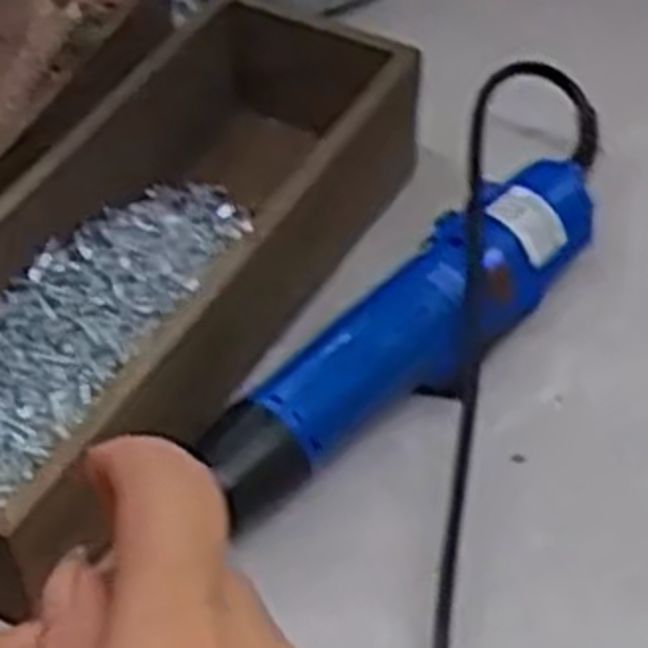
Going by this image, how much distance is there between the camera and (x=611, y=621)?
466 mm

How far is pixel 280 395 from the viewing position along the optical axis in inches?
19.01

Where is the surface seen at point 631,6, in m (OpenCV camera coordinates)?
(0.159, -0.164, 0.736)

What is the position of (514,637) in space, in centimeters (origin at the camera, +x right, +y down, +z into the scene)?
(6.4, 10.6, 46.0)

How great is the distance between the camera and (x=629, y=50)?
2.374 feet

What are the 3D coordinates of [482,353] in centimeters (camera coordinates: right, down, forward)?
(6.2, 1.2, 54.3)

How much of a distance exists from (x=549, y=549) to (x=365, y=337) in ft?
0.338

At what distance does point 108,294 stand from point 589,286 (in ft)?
0.660

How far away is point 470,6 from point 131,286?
290mm

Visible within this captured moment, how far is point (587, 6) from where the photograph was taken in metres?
0.743

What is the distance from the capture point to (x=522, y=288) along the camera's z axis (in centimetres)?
55.1

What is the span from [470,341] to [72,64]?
0.198 meters

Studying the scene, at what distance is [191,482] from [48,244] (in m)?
0.309

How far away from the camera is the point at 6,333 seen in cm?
51.5

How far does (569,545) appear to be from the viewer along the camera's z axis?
0.489m

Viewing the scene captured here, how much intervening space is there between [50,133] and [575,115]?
230 mm

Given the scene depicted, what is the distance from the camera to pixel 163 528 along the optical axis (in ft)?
0.777

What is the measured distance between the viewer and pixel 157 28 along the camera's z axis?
596mm
